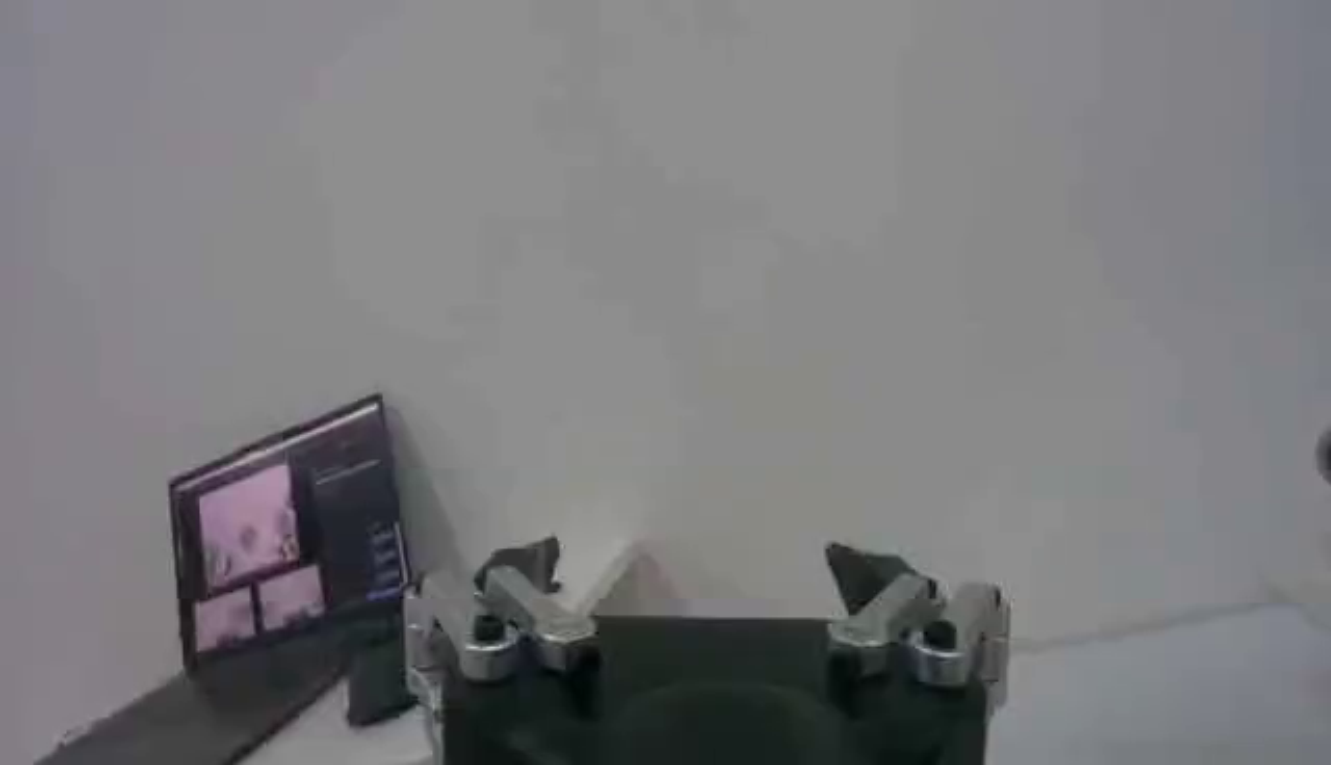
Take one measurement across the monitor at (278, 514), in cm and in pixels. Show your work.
Real span ~ 24.7 cm
Endpoints: (258, 440), (310, 629)
Span in the image = sqrt((310 - 258)**2 + (629 - 440)**2) = 196 px
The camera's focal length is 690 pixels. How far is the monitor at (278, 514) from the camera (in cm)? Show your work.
Depth = focal length * real span / span in the image = 690 * 24.7 / 196 = 87.0 cm
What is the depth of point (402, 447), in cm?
82.0
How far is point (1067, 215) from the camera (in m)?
0.58
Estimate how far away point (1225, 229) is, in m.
0.55
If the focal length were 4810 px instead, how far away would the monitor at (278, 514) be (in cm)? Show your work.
Depth = focal length * real span / span in the image = 4810 * 24.7 / 196 = 606.2 cm
